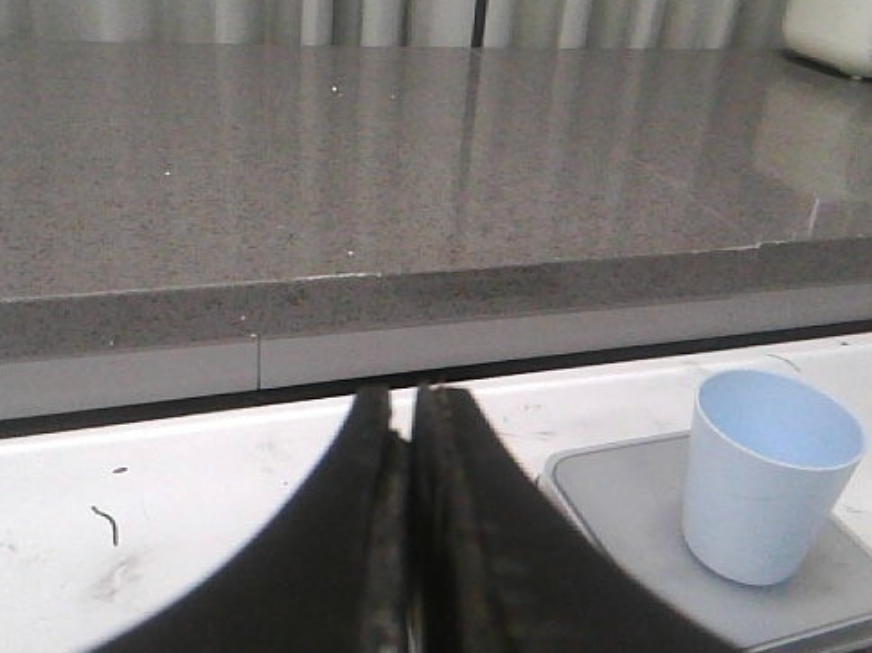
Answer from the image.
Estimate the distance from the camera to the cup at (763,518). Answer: 16 in
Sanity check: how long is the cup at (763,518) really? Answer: 4 in
